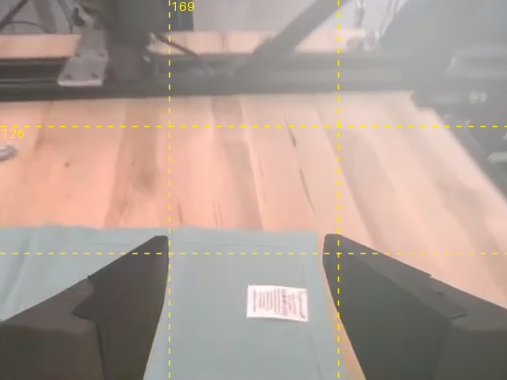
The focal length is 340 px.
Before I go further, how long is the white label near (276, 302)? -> about 4.3 cm
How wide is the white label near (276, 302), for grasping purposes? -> about 2.3 cm
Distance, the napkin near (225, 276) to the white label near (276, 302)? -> about 4.1 cm
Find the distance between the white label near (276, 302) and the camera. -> about 24.3 cm
